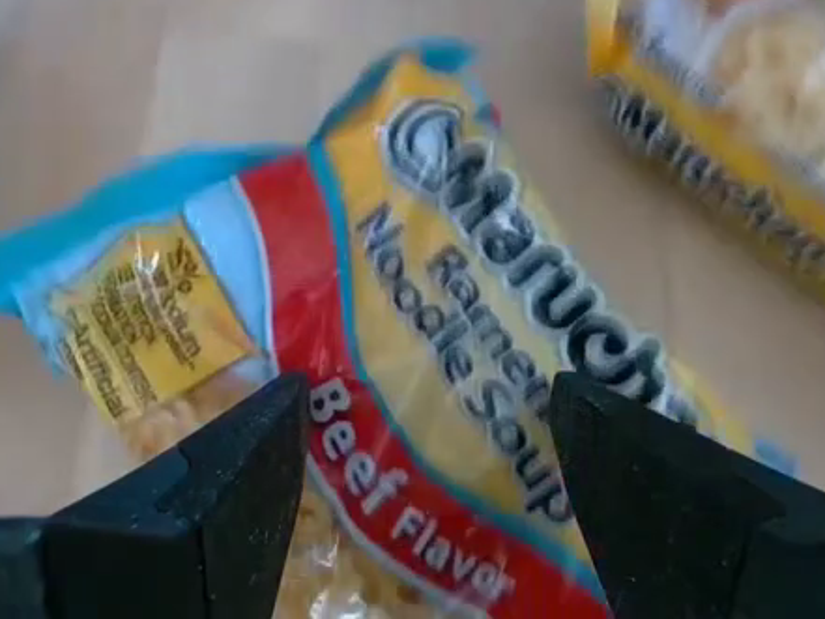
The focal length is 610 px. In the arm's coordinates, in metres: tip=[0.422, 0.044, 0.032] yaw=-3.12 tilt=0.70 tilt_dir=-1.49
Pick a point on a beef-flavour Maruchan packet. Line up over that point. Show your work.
Beef-flavour Maruchan packet: at (405, 302)
Spot straight below the gripper: (428, 393)
Error right in the image ≈ -0.004 m
Error up in the image ≈ 0.015 m
Image right, in the arm's axes = (cos(yaw), sin(yaw)) = (cos(-3.12), sin(-3.12)) = (-1.000, -0.022)
Image up, in the arm's axes = (-sin(yaw), cos(yaw)) = (0.022, -1.000)
Move = error right · image right + error up · image up = -0.004 · (-1.000, -0.022) + 0.015 · (0.022, -1.000) = (0.004, -0.015) m
Target = tip + move = (0.422, 0.044) + (0.004, -0.015) = (0.426, 0.029) m
Distance to move = √(0.004² + (-0.015)²) = 0.016 m
Lined up before the move (within 0.02 m)? 0.016 < 0.02, so yes
